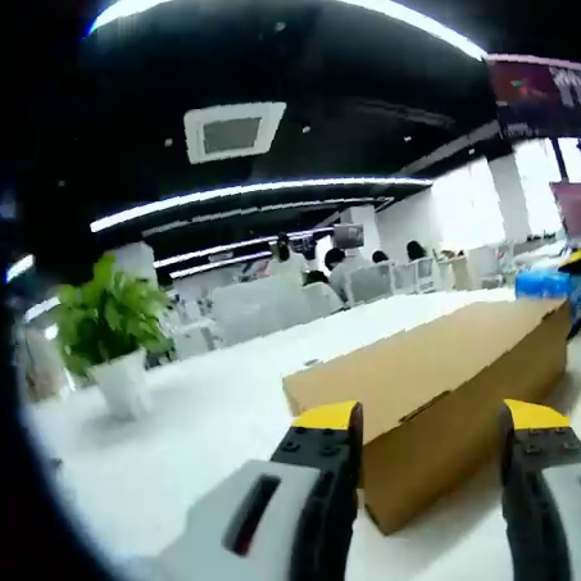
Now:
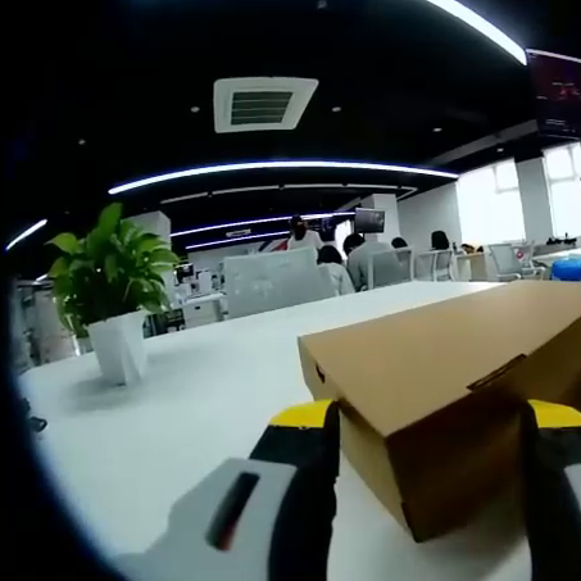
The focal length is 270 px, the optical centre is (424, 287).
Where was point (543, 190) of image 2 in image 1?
[518, 187]
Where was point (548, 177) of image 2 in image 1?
[521, 174]
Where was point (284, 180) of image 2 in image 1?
[261, 202]
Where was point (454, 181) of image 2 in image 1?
[429, 187]
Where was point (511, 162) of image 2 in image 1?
[483, 161]
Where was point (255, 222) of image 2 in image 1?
[237, 246]
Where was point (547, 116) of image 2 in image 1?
[508, 120]
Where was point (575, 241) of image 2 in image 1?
[554, 236]
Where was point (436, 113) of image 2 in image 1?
[404, 122]
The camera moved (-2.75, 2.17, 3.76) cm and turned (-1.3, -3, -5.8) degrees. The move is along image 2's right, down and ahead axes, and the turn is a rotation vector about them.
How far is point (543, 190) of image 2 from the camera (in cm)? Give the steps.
Same point in image 1: (518, 187)
Lens distortion: too large to triangulate
Depth ≈ 448.5 cm
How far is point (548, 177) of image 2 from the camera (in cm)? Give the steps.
Same point in image 1: (521, 174)
Lens distortion: too large to triangulate
Depth ≈ 439.4 cm
